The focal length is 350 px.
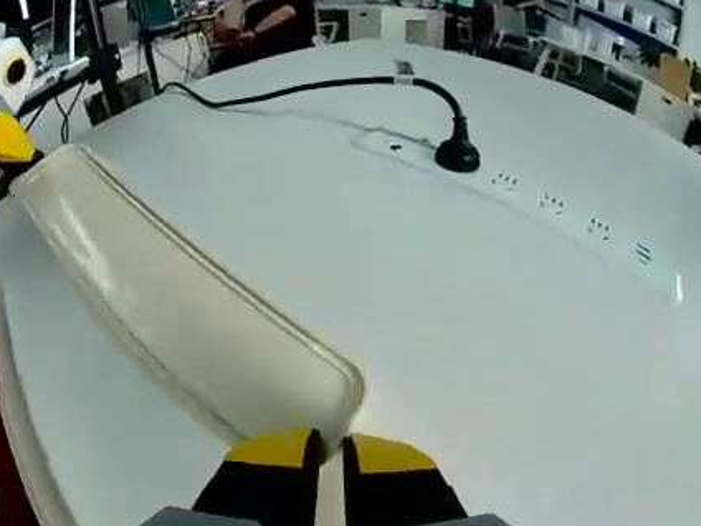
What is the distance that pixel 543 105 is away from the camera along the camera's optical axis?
0.427 m

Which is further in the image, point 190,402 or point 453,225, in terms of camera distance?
point 453,225

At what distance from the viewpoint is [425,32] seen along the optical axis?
9.430ft

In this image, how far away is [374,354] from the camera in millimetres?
147

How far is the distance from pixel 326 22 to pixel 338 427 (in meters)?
3.440

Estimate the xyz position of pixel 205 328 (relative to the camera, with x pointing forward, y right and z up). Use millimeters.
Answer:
(147, -66, -29)

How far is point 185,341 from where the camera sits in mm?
143

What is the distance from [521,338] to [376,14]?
312.8cm

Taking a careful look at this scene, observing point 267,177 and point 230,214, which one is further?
point 267,177

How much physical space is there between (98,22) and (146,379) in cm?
67.9

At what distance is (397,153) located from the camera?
28.2 centimetres

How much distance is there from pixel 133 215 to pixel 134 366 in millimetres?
95

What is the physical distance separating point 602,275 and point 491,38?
3.832 meters

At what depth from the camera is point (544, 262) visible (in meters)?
0.187

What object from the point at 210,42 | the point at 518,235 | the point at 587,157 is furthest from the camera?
the point at 210,42

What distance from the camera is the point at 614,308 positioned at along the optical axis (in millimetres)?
160

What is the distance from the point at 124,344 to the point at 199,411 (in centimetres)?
6.0

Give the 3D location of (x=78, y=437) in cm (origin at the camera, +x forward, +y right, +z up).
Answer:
(10.8, -12.4, -7.9)

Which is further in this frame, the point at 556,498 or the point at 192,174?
the point at 192,174

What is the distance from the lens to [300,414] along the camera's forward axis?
0.125 metres

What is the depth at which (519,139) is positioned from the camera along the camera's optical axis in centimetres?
31.6

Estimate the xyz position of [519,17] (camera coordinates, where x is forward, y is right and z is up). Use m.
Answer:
(2.725, 1.847, 2.642)

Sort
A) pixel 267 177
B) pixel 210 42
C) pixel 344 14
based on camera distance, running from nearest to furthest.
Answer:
pixel 267 177 < pixel 210 42 < pixel 344 14
